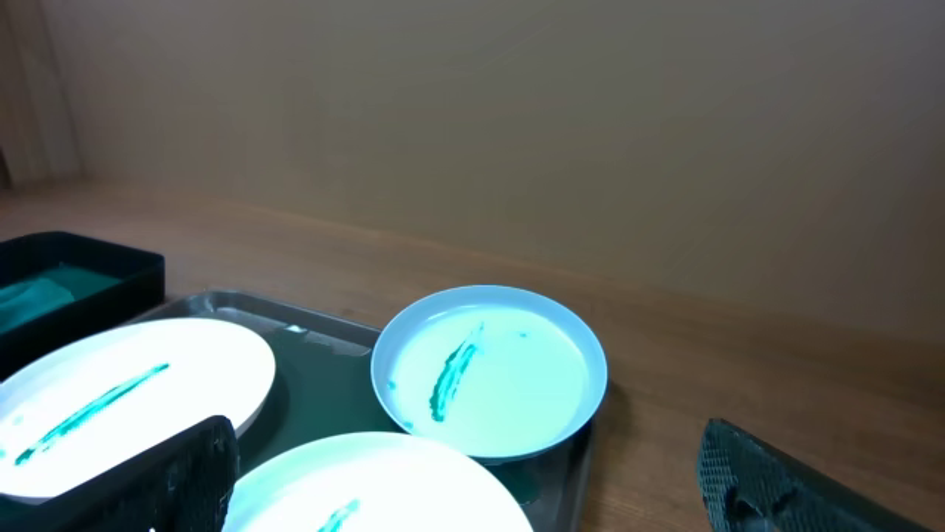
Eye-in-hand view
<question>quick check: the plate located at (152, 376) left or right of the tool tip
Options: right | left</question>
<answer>left</answer>
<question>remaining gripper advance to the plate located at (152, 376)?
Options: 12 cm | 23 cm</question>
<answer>23 cm</answer>
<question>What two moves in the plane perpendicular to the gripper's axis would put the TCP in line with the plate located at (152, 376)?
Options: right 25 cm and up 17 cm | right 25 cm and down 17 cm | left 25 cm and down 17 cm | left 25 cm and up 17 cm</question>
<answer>left 25 cm and down 17 cm</answer>
